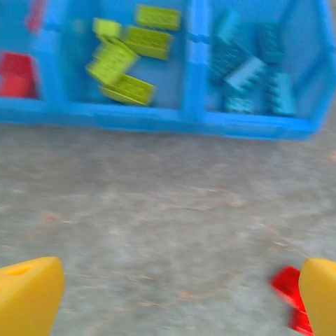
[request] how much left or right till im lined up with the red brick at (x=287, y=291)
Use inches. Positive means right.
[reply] 4.4
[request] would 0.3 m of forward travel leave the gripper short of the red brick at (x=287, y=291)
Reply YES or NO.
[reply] NO.
